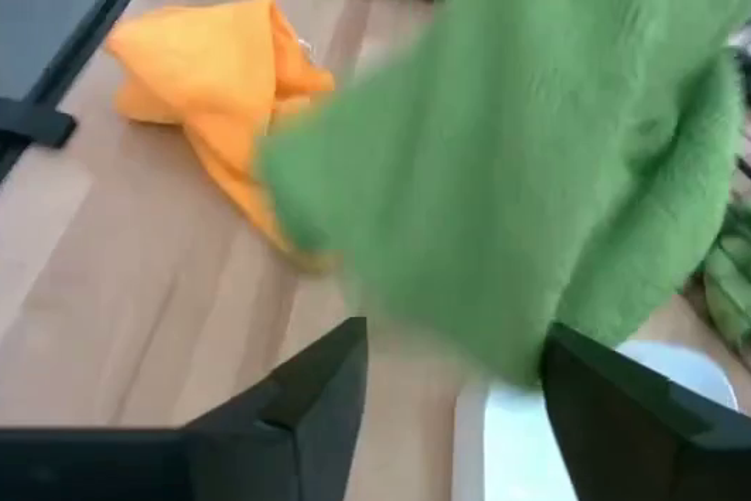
I need to line up with the orange microfiber towel at (221, 71). How far sideways? Round it. Spell it out. thirteen centimetres left
I need to line up with the green towel at (504, 176). How far sideways? Round it. Spell it out. one centimetre right
Would the gripper still be short of the orange microfiber towel at (221, 71) after advancing 11 centimetres in the direction it points? yes
